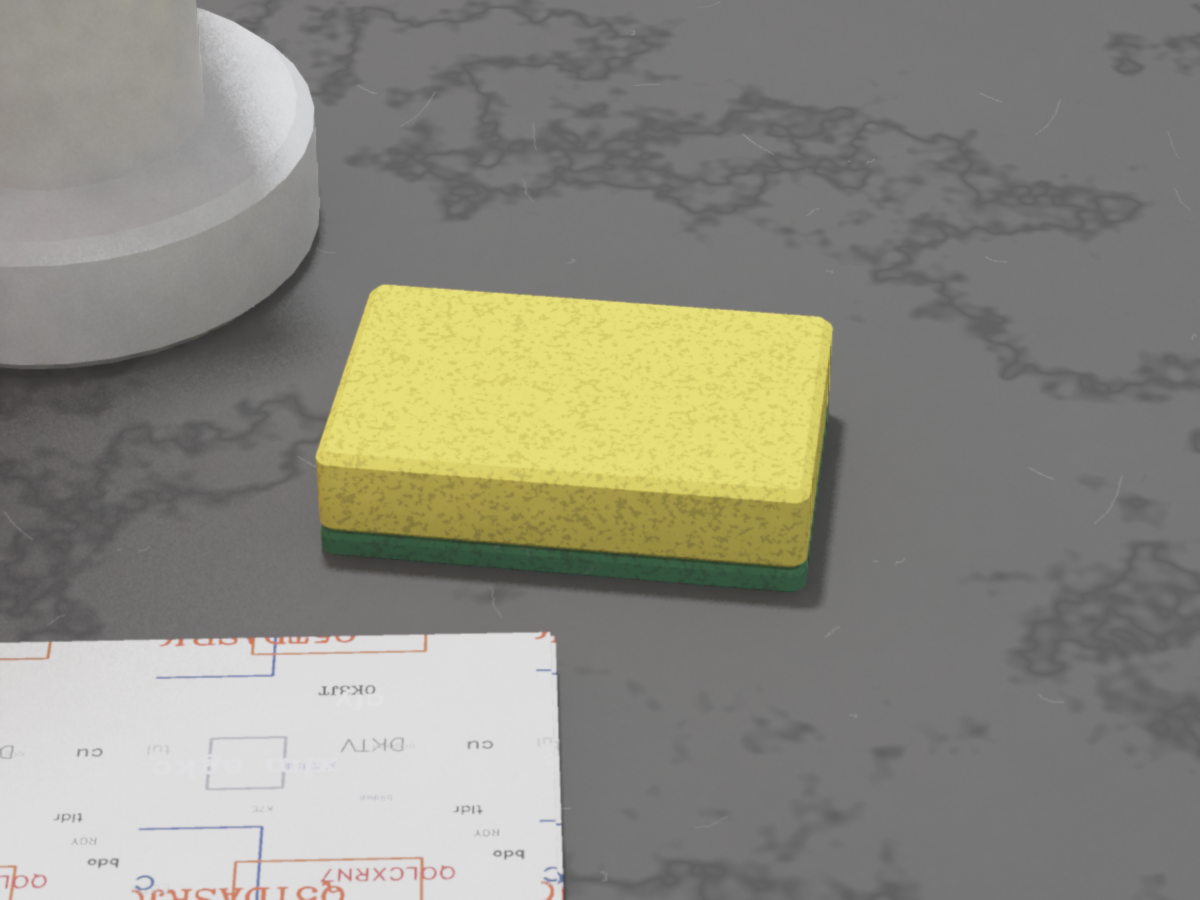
Q1. Kindly provide the distance between the sponge at pixel <578, 438> and the spot at pixel <1057, 659>. Report lengths in centimeters. No need to be exact.
A1. I get 11cm.

Q2. So how far away from us is the spot at pixel <267, 673> in this picture, in centimeters? No need to be exact.
A2. The camera is 69cm from the spot at pixel <267, 673>.

Q3. How much distance separates the camera from the sponge at pixel <578, 438>, in centimeters? No need to be exact.
A3. It's 72cm away.

Q4. camera to the spot at pixel <1057, 659> distance pls
Report lengths in centimeters. No need to be exact.
A4. Approximately 70cm.

Q5. What is the direct line distance between the spot at pixel <272, 827> and the spot at pixel <267, 673>, in centimeters? No need to be exact.
A5. Close to 5cm.

Q6. Give the depth of the spot at pixel <574, 734> relative to the camera. Report lengths in centimeters. No need to be exact.
A6. 68cm.

Q7. Depth of the spot at pixel <272, 827> from the viewer, in centimeters? No need to be exact.
A7. Close to 65cm.

Q8. What distance separates the spot at pixel <269, 647> from the spot at pixel <633, 573>, in centimeters? No need to be exact.
A8. I get 8cm.

